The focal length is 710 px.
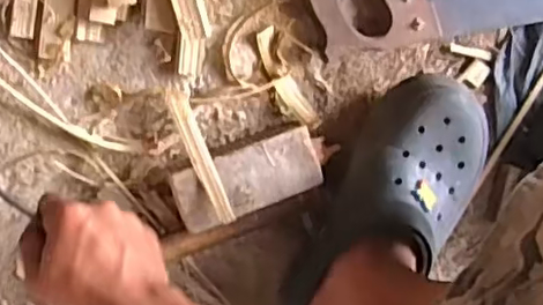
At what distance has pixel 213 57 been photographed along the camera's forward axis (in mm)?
611

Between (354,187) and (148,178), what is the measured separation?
185mm

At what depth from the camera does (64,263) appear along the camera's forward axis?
1.518 feet

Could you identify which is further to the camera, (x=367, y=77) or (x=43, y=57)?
(x=367, y=77)

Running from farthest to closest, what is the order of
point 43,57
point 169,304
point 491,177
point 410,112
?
point 491,177 → point 410,112 → point 43,57 → point 169,304

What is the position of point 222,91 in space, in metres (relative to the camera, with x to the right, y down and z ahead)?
(-0.043, -0.053, 0.619)

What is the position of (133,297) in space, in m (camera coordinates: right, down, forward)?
(-0.089, 0.093, 0.453)

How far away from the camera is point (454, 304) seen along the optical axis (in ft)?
1.699

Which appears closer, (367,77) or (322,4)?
(322,4)

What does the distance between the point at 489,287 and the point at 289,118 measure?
231 mm

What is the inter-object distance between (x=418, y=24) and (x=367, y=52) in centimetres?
5.4

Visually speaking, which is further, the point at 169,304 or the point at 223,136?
the point at 223,136

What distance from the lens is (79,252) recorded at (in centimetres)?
46.4

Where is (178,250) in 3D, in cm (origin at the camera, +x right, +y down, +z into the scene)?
(-8.4, 8.8, 63.7)

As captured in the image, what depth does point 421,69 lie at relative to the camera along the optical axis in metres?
0.686

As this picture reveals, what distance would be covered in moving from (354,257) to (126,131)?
22.4 centimetres

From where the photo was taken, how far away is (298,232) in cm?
67.6

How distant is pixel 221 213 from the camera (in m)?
0.604

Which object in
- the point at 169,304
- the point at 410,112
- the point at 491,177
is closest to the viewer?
the point at 169,304

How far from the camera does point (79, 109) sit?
593mm

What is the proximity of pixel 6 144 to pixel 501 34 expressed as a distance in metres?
0.470

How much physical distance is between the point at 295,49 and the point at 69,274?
0.937 feet

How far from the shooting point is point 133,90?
1.947 ft
